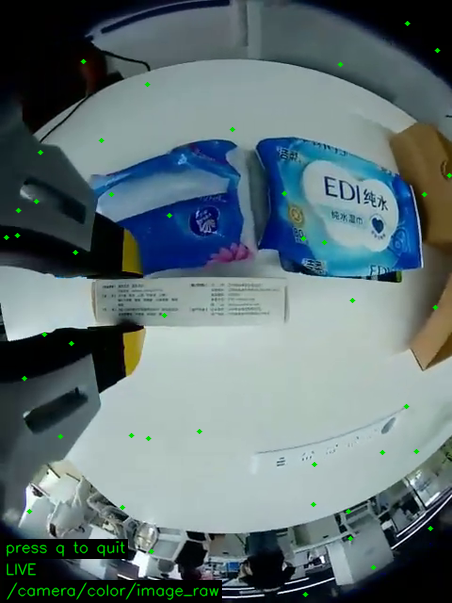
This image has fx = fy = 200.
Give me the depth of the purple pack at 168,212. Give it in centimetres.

10 cm

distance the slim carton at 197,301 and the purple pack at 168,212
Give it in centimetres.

5 cm

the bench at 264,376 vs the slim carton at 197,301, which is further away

the bench

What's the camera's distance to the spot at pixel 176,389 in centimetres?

19 cm

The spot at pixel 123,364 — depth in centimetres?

8 cm

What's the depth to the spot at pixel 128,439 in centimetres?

21 cm

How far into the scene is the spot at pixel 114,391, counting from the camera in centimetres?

19 cm

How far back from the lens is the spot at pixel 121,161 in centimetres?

15 cm

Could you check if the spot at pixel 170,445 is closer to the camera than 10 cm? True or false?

false

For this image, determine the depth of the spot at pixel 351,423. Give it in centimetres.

21 cm

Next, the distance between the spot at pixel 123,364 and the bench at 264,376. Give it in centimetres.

14 cm

